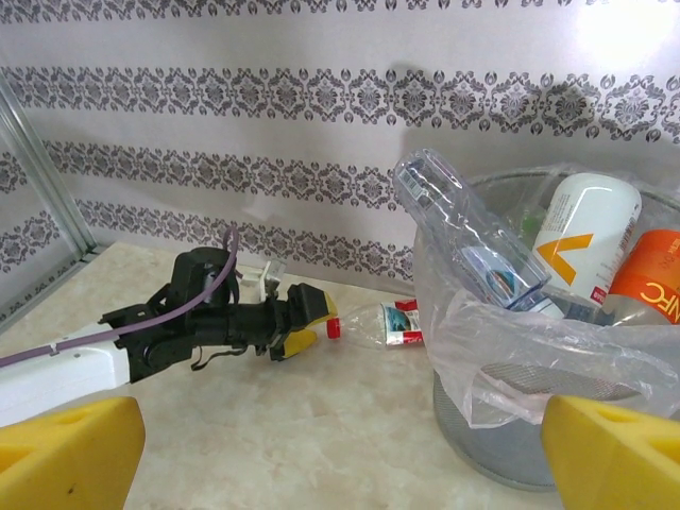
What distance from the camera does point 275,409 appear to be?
0.579 meters

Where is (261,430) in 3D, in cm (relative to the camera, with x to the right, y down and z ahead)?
(-10.4, 22.8, 55.5)

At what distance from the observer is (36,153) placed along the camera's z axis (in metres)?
0.821

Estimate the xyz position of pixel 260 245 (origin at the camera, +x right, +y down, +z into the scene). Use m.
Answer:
(-0.149, -0.025, 0.784)

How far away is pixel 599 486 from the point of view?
2.96 inches

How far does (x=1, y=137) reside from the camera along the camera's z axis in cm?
77.2

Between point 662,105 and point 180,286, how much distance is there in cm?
55.4

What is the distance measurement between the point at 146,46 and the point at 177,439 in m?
0.561

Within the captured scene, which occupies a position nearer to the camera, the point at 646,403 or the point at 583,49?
the point at 646,403

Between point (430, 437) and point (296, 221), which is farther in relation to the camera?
point (296, 221)

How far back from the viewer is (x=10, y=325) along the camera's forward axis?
0.772m

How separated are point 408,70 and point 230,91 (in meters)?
0.265

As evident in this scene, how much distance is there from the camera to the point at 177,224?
0.830 meters

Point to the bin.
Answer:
[510,424]

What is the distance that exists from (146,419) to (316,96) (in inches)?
19.97

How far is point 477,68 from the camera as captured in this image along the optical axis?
47.9cm

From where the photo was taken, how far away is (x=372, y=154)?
23.35 inches

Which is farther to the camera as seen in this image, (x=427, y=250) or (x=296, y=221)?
(x=296, y=221)
